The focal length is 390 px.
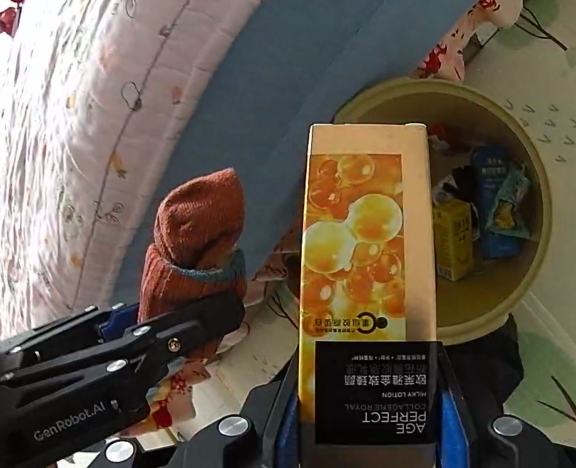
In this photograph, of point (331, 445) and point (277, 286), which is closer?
point (331, 445)

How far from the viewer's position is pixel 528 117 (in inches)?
20.25

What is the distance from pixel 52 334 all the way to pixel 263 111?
0.26 m

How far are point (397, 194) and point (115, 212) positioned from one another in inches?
11.40

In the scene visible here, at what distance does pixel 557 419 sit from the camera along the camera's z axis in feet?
1.68

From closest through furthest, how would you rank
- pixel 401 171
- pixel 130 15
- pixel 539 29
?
pixel 401 171, pixel 130 15, pixel 539 29

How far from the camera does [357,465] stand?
8.5 centimetres

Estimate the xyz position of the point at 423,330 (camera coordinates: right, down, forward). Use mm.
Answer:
(34, 25, 92)

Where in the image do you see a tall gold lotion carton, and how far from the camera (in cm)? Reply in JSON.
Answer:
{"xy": [368, 277], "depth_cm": 9.8}

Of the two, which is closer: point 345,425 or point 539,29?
point 345,425

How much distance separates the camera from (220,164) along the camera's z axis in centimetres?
36.6

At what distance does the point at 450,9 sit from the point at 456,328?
354 millimetres

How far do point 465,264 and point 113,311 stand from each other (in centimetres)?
52.0

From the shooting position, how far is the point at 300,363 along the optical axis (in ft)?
0.31

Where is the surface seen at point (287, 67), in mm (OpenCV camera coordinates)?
(-5, -143, 310)

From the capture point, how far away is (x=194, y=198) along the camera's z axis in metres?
0.15

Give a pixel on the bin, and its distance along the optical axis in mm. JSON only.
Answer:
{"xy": [537, 189], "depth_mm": 329}

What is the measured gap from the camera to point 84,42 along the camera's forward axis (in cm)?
28.0

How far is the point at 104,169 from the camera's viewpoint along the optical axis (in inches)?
11.82
